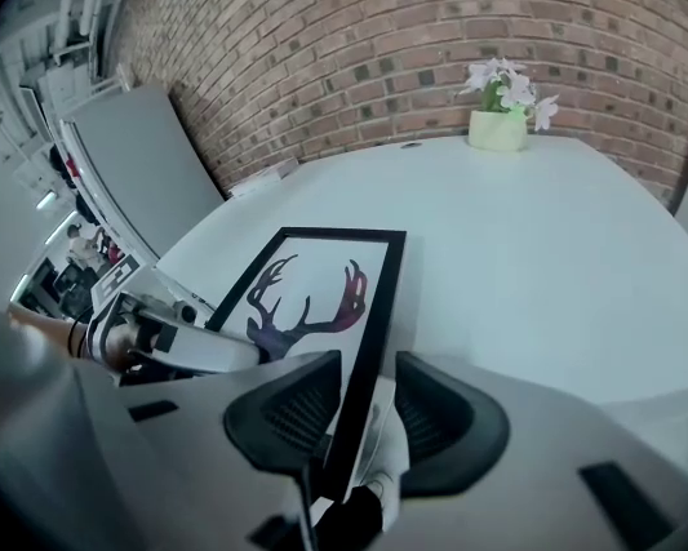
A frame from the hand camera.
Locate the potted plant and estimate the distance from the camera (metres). (x=502, y=115), 0.214 m
